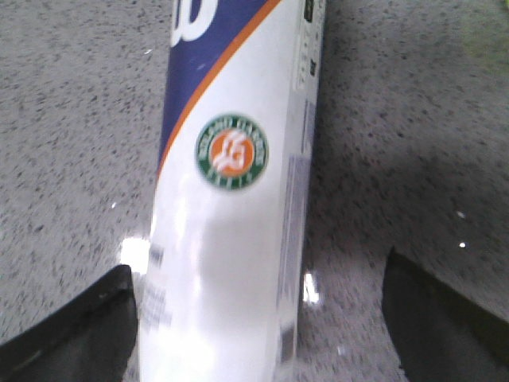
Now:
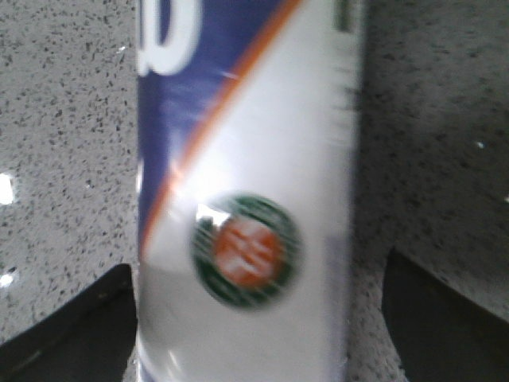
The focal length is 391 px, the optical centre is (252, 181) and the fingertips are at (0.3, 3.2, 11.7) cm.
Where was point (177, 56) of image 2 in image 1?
[201, 27]
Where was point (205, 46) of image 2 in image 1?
[222, 23]
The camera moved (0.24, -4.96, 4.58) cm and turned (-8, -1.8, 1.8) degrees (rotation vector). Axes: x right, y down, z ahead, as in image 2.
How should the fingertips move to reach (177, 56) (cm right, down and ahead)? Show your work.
Same point in image 1: (201, 27)
Lens distortion: small
With the camera's turn undone = (201, 27) rotated by (8, 1.8, -1.8) degrees = (204, -38)
Shift in y = -38 - 56 = -94 px
Pixels from centre = -38 - 181 = -219 px
Depth = (focal length * move down - pixels from centre * move ahead) / shift = (391 * (-4.96) - (-219) * 4.58) / (-94) = (-1939.36 - (-1003.02)) / (-94) = -936.34 / (-94) = 10.0 cm
Right of the camera = (x - centre x) * depth / focal length = (177 - 252) * 10.0 / 391 = -1.9 cm
Down from the camera = (y - centre y) * depth / focal length = (56 - 181) * 10.0 / 391 = -3.2 cm
Offset = (right, down, depth) - fingertips = (-1.9, -3.2, 10.0) - (0.3, 3.2, 11.7) = (-2.2, -6.4, -1.7) cm
Is that point where the fingertips would close? no
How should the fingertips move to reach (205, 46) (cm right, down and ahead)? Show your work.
Same point in image 1: (222, 23)
Lens distortion: small
With the camera's turn undone = (222, 23) rotated by (8, 1.8, -1.8) degrees = (226, -43)
Shift in y = -43 - 46 = -89 px
Pixels from centre = -43 - 181 = -224 px
Depth = (focal length * move down - pixels from centre * move ahead) / shift = (391 * (-4.96) - (-224) * 4.58) / (-89) = (-1939.36 - (-1025.92)) / (-89) = -913.44 / (-89) = 10.3 cm
Right of the camera = (x - centre x) * depth / focal length = (205 - 252) * 10.3 / 391 = -1.2 cm
Down from the camera = (y - centre y) * depth / focal length = (46 - 181) * 10.3 / 391 = -3.6 cm
Offset = (right, down, depth) - fingertips = (-1.2, -3.6, 10.3) - (0.3, 3.2, 11.7) = (-1.5, -6.8, -1.4) cm
Is that point where the fingertips would close? no
